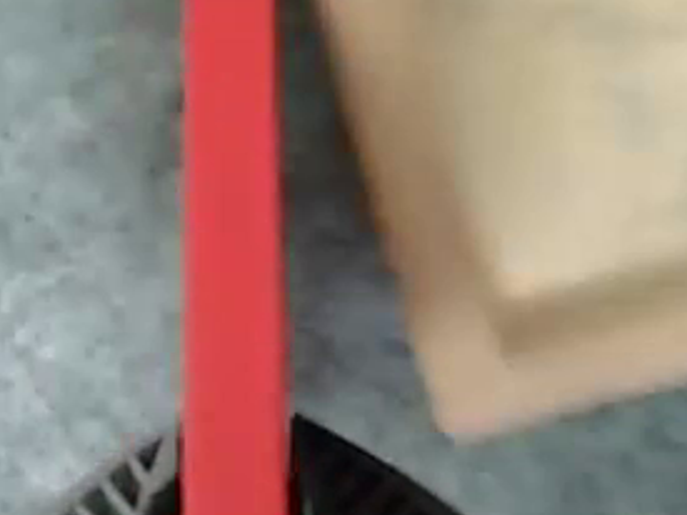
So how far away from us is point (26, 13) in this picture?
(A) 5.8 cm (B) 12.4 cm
B
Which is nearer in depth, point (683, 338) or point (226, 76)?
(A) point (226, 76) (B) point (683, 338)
A
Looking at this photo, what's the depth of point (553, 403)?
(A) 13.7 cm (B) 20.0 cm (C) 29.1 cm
A
